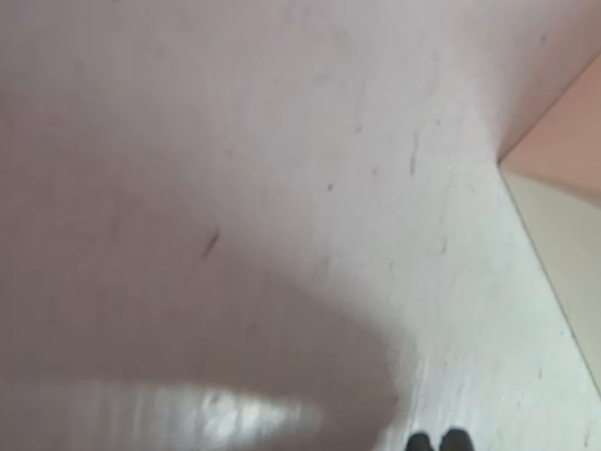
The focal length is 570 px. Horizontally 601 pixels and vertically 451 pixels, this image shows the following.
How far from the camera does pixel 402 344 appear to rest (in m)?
0.101

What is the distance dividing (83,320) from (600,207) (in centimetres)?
7.2

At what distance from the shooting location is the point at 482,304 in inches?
4.25

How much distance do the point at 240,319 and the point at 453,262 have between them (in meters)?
0.039

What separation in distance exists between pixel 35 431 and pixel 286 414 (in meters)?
0.033

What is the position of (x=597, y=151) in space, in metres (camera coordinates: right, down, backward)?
(0.050, -0.011, -0.087)

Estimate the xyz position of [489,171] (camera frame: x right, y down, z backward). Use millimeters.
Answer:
(34, -9, -98)

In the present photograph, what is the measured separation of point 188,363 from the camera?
84 mm

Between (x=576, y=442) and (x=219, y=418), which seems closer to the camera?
(x=219, y=418)

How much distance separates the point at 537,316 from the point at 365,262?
0.048 m

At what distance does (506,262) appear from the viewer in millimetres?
108

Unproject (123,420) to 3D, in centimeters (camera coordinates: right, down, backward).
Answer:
(-2.1, 2.2, -8.3)

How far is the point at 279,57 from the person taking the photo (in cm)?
7.5

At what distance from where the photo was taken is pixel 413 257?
0.096m

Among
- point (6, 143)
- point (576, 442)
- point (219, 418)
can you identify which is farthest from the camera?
point (576, 442)

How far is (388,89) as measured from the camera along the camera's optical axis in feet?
0.274

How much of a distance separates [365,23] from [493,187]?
39mm

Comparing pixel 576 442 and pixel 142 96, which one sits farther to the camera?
pixel 576 442

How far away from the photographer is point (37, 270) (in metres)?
0.072

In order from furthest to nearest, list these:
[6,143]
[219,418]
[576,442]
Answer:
[576,442] → [219,418] → [6,143]

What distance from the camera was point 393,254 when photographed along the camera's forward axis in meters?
0.094

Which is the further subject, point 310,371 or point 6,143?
point 310,371
